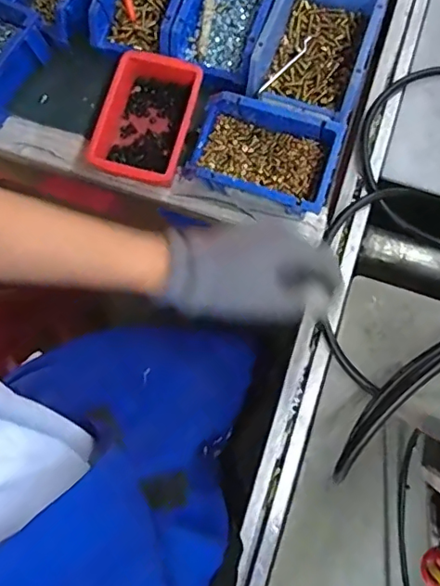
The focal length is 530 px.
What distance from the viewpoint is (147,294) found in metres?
0.396

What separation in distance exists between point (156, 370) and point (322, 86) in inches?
14.71

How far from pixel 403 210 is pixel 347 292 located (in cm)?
27.1

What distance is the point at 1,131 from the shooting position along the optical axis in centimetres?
64.0

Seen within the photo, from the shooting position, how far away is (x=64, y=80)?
0.638 m

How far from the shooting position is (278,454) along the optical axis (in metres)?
0.619

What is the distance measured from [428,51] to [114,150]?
1.409ft

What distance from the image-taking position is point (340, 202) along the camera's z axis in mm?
631

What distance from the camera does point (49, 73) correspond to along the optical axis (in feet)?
2.094

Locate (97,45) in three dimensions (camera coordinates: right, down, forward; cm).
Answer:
(-14.9, -30.1, 61.3)

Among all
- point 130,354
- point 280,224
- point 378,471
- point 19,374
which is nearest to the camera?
point 280,224

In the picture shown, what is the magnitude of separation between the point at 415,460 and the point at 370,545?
95 mm

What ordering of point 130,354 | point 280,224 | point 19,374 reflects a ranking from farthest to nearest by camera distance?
1. point 130,354
2. point 19,374
3. point 280,224

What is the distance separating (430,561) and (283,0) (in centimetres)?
58.1

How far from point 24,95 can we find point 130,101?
0.136 meters

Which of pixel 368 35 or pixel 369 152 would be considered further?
pixel 369 152

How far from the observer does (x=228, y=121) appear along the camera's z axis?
595 mm

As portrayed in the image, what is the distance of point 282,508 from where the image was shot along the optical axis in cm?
61.2

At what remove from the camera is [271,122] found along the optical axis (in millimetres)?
606

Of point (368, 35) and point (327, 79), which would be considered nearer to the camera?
point (368, 35)

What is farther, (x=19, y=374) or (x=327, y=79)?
(x=327, y=79)

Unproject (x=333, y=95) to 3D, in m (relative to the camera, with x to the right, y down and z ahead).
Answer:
(0.136, -0.235, 0.593)

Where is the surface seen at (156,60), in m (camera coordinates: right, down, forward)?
(-0.073, -0.270, 0.583)
